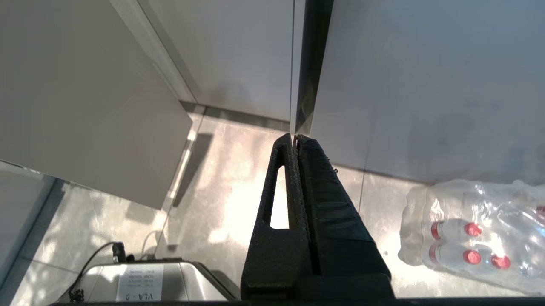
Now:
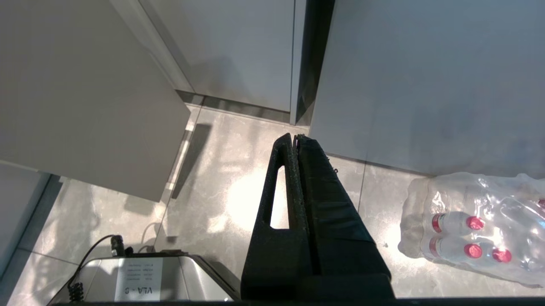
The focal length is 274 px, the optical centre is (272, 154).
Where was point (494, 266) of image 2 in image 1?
[494, 273]
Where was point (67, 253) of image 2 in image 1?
[67, 262]
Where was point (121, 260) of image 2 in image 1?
[123, 266]
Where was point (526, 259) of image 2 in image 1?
[525, 265]
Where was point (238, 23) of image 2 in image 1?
[240, 35]
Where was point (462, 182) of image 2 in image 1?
[460, 190]
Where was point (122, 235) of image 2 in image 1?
[124, 242]
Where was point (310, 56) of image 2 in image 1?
[308, 67]
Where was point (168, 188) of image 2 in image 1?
[170, 196]
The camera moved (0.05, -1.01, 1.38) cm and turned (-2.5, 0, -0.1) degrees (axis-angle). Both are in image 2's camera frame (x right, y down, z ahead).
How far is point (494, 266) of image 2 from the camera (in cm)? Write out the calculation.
In image 1: (494, 273)
Lens distortion: too large to triangulate
Depth ≈ 61.8 cm
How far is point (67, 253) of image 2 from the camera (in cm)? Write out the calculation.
In image 1: (67, 262)
Lens distortion: small
Without the rotation = (67, 262) rotated by (2.5, 0, 0.1) degrees = (70, 248)
Disparity in y = 248 − 253 = -5 px, too small to triangulate
Depth ≈ 81.0 cm
